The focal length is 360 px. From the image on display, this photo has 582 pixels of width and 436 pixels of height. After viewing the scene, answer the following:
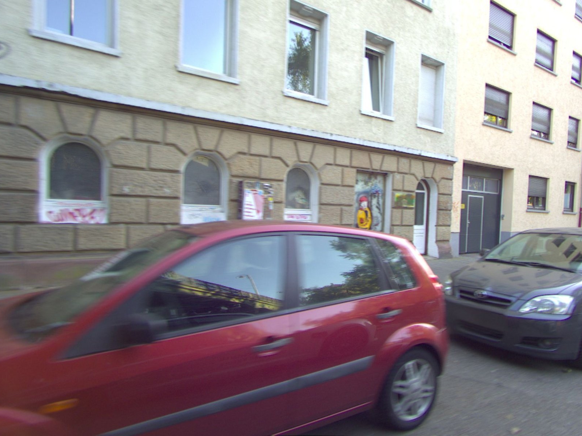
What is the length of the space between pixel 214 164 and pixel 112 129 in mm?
1954

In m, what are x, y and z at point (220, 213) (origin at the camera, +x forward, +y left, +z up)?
(7.39, 1.44, 0.09)

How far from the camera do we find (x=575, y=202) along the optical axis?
16052 millimetres

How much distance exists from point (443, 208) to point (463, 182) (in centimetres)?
201

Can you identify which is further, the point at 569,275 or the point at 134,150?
the point at 134,150

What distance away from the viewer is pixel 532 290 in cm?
363

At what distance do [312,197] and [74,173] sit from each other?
4.82 meters

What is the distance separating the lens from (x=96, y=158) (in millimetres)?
6354

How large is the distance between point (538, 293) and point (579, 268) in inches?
31.1

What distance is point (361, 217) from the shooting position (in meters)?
9.52

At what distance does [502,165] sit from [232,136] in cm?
1052

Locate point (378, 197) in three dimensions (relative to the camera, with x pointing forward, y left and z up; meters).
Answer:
(9.98, -2.45, 0.56)

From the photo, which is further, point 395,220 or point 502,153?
point 502,153

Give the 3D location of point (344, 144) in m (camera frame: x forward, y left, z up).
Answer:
(8.82, -1.33, 1.75)

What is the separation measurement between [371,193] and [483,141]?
5.26 m

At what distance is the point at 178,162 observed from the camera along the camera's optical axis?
686cm

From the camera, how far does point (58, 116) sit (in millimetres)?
5813

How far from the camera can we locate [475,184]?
1257 cm

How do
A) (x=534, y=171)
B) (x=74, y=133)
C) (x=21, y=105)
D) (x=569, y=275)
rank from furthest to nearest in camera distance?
(x=534, y=171)
(x=74, y=133)
(x=21, y=105)
(x=569, y=275)

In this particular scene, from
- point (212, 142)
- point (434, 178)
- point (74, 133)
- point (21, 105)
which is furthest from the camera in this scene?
point (434, 178)

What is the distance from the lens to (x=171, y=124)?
265 inches

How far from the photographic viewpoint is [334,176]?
8.69 metres
